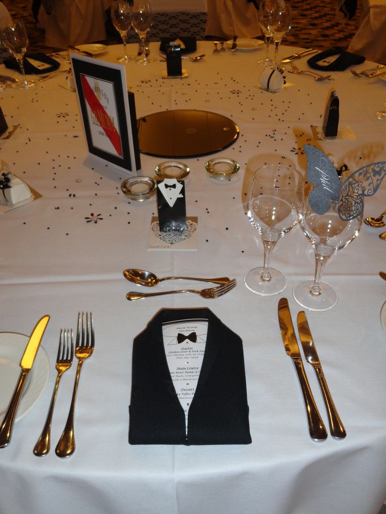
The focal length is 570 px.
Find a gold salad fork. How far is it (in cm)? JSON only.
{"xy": [81, 356], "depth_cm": 71.2}
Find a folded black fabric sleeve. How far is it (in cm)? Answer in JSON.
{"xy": [209, 394], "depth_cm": 65.5}
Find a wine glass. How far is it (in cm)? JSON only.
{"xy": [273, 220], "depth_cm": 84.9}
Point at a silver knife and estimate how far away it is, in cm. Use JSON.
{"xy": [301, 374], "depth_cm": 68.3}
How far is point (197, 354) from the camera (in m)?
0.69
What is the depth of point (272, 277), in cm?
82.5
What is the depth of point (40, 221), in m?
0.94
